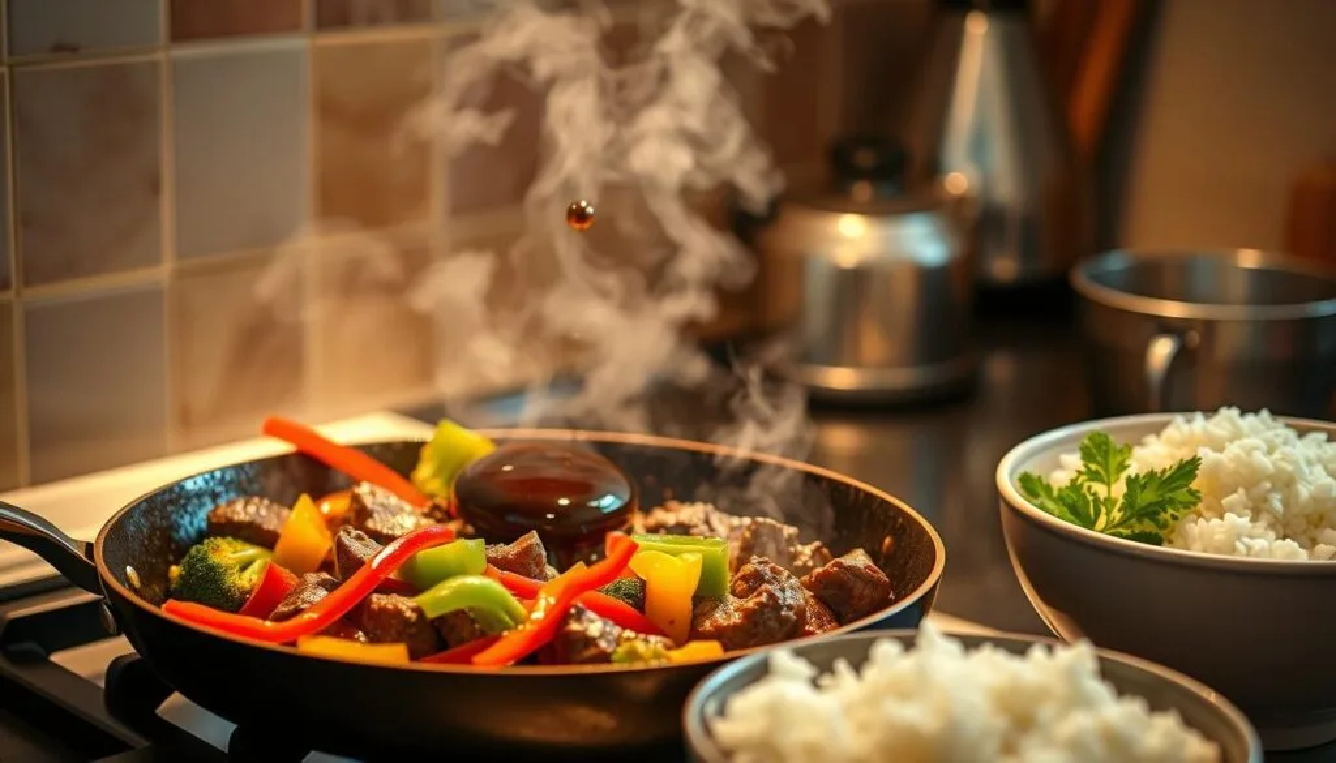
Tell which of the green herb garnish and the stir fry dish is physically bigger.
stir fry dish

Which of the beef chunk at (594, 639) and the cooked vegetable at (324, 605) is the physically bigger object?
cooked vegetable

How much distance separates the camera from the stir fry dish (cm)?
98.9

